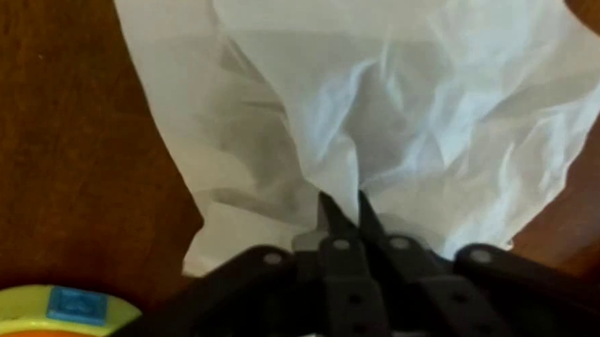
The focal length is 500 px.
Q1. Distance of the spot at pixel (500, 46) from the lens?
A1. It's about 16.4 centimeters away.

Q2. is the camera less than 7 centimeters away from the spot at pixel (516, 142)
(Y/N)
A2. N

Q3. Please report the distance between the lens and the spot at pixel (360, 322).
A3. 9.3 centimeters from the camera.

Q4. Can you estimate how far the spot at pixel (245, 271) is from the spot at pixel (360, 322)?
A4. 3.2 centimeters

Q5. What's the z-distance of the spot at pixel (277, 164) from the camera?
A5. Estimated at 16.9 centimeters.

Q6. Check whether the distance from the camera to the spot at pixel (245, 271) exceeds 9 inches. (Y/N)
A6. N

